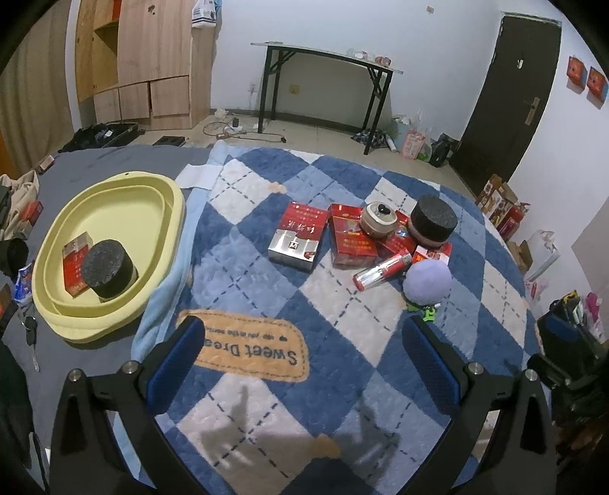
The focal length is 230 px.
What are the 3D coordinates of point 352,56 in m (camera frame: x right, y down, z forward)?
(0.311, -1.209, 1.043)

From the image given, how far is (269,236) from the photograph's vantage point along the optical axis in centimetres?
29.1

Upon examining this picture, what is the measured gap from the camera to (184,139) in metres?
1.300

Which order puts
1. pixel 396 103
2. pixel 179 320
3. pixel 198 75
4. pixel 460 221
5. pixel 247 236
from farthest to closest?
pixel 396 103 → pixel 198 75 → pixel 460 221 → pixel 247 236 → pixel 179 320

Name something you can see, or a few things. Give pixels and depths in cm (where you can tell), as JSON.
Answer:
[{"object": "checked blue rug", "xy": [244, 266], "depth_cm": 25.6}, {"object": "red box", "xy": [74, 262]}, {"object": "pale yellow oval tray", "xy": [114, 243], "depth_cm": 19.5}, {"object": "blue-and-white checked blanket", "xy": [267, 289], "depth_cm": 24.4}]

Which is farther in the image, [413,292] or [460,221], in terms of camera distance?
[460,221]

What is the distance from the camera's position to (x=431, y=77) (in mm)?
1315

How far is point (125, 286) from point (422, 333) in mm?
263

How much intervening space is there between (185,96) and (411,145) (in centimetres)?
181.2

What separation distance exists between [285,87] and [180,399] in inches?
80.66

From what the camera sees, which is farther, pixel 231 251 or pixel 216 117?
pixel 216 117

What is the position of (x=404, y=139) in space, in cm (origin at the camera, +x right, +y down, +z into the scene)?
(83.7, -91.9, 162.7)

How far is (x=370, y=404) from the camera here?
18.4cm

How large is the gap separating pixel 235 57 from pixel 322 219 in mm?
1949

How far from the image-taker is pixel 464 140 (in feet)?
5.282

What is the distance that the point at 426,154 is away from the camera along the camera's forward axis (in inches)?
66.80

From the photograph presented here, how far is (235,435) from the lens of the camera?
15.0 cm

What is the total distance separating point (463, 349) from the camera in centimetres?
22.9
